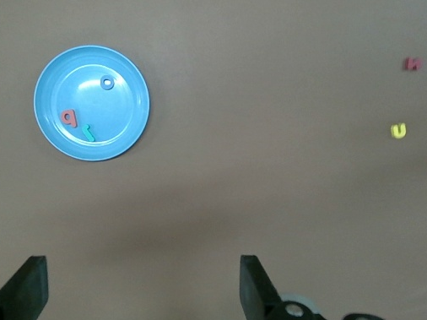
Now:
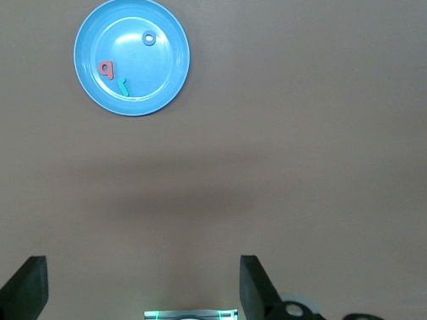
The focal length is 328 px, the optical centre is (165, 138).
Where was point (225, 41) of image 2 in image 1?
[181, 76]
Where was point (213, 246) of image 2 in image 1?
[202, 279]
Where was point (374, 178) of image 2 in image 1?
[345, 185]
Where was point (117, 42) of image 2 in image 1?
[76, 90]
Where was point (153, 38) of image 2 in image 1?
[111, 82]
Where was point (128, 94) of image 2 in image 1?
[94, 139]
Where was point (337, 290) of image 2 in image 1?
[333, 303]
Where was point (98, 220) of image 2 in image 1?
[81, 272]
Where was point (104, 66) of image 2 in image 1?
[66, 115]
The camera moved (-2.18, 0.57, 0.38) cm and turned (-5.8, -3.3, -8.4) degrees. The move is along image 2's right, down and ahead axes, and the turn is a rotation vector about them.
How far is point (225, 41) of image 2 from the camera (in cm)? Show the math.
In image 1: (181, 76)
Lens distortion: small
Corrected for the turn = (181, 76) rotated by (5.8, 3.3, 8.4) degrees = (212, 45)
Parallax in x = 212 - 225 = -13 px
Pixels from centre = 212 - 165 = 47 px
Depth = (focal length * move right - pixels from centre * move ahead) / parallax = (328 * (-2.18) - 47 * 0.38) / (-13) = (-715.04 - 17.86) / (-13) = -732.9 / (-13) = 56.4 cm
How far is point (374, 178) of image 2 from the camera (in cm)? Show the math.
In image 1: (345, 185)
Lens distortion: small
Corrected for the turn = (345, 185) rotated by (5.8, 3.3, 8.4) degrees = (361, 180)
Parallax in x = 361 - 374 = -13 px
Pixels from centre = 361 - 165 = 196 px
Depth = (focal length * move right - pixels from centre * move ahead) / parallax = (328 * (-2.18) - 196 * 0.38) / (-13) = (-715.04 - 74.48) / (-13) = -789.52 / (-13) = 60.7 cm
